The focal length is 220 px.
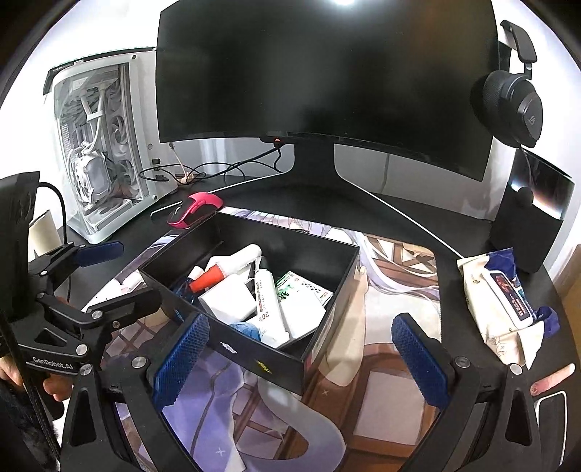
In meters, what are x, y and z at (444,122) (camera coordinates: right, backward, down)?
(0.180, -0.201, -0.164)

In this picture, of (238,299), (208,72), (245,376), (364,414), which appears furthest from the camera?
(208,72)

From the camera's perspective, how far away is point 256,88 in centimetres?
26.1

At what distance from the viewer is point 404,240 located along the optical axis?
32.2cm

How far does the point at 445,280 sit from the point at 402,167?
28.2 cm

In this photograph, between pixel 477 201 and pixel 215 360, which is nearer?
pixel 215 360

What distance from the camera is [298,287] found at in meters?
0.219

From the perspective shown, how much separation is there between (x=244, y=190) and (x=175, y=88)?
280mm

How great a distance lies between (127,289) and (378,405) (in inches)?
13.03

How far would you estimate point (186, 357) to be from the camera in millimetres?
80

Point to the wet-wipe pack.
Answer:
(504, 301)

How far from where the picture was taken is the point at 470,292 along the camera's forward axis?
207 millimetres

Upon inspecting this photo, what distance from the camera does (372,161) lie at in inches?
17.29

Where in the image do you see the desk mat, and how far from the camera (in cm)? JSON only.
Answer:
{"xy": [380, 399], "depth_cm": 14.6}

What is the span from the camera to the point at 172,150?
0.429 m

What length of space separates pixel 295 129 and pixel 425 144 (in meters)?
0.180

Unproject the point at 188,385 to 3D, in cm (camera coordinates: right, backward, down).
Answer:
(-10.0, -15.4, 11.7)

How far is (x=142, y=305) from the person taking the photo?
111 millimetres

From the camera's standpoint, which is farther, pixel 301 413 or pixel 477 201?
pixel 477 201
